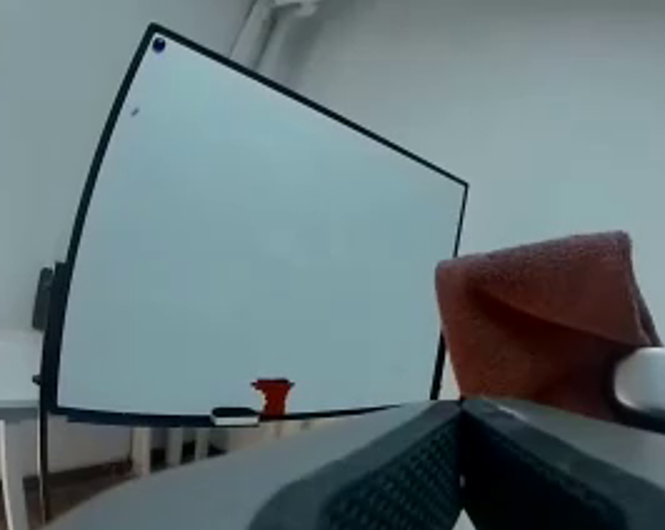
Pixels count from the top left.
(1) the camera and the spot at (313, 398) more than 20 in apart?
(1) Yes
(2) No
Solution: 1
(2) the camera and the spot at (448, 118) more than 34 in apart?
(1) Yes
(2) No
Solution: 1
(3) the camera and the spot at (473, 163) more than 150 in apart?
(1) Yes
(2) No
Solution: 2
